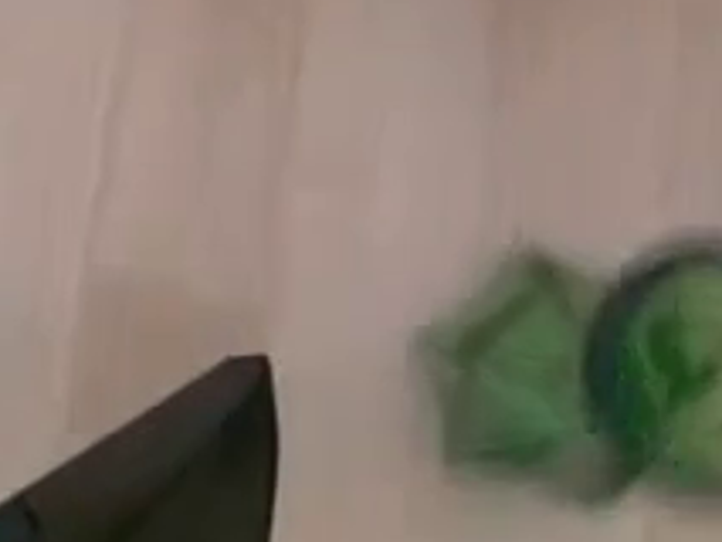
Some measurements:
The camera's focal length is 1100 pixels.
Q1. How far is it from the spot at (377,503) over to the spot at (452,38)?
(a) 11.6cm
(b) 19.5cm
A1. (a)

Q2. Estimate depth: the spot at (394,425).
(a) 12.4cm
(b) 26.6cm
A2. (b)

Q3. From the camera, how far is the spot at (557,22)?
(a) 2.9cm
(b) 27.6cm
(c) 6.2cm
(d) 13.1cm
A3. (b)

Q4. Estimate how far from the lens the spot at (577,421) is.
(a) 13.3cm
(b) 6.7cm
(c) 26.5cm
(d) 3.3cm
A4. (c)

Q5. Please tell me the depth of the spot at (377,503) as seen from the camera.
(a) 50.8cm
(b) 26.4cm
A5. (b)

